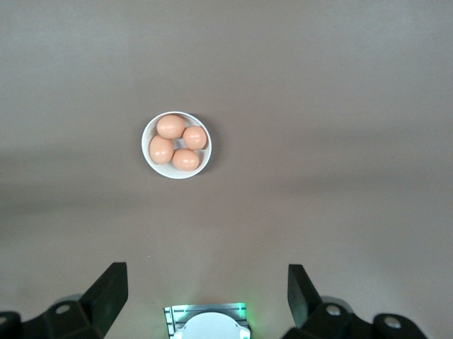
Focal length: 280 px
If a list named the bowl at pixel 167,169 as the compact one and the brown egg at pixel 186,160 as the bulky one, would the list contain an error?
Yes.
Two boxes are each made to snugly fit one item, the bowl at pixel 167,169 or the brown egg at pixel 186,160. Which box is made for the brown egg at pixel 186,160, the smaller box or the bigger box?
The smaller box.
